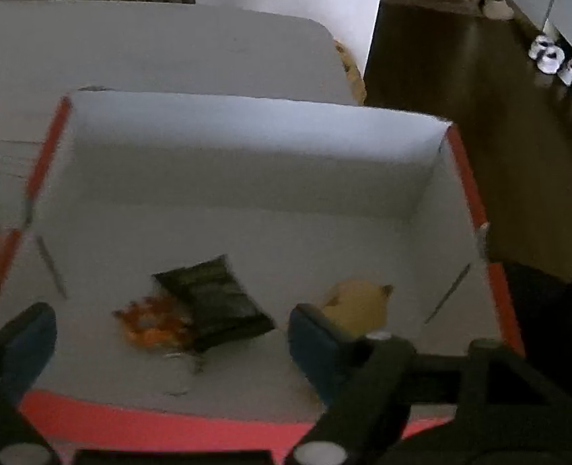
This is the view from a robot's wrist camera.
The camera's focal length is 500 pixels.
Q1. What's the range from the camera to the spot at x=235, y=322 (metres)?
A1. 0.317 metres

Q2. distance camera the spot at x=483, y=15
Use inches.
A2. 96.5 inches

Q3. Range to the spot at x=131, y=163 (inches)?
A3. 14.4 inches

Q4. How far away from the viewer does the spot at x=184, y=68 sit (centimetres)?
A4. 52.5 centimetres

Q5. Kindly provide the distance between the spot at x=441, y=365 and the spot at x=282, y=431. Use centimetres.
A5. 13.5 centimetres

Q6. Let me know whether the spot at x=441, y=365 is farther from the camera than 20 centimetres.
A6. Nope

